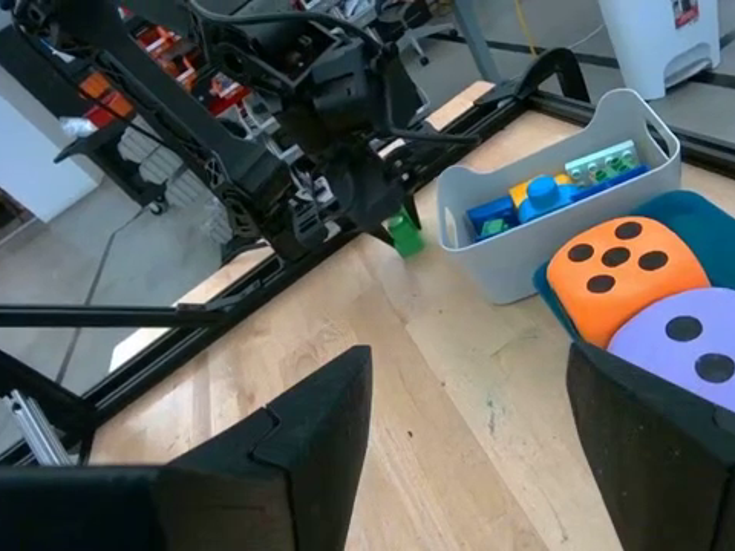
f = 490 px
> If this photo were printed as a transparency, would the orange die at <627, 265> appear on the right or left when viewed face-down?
Left.
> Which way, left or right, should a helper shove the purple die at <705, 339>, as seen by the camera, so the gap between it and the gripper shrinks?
Left.
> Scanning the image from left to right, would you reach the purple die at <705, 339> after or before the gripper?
After.
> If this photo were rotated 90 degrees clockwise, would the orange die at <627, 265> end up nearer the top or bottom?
Bottom.
